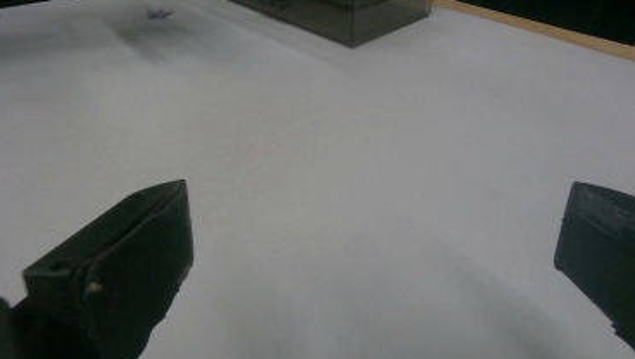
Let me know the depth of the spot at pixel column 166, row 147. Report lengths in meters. Depth: 0.243 metres.
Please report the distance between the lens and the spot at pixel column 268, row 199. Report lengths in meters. Estimated at 0.205 metres.
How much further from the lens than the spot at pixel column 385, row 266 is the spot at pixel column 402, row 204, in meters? Depth difference is 0.028 metres.
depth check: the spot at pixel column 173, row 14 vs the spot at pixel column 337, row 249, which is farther It's the spot at pixel column 173, row 14.
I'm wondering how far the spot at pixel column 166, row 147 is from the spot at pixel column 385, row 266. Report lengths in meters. Roughly 0.158 metres in a straight line.
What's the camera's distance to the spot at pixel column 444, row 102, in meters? 0.273 metres from the camera.
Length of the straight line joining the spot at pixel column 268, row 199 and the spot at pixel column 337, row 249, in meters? I get 0.050 metres.
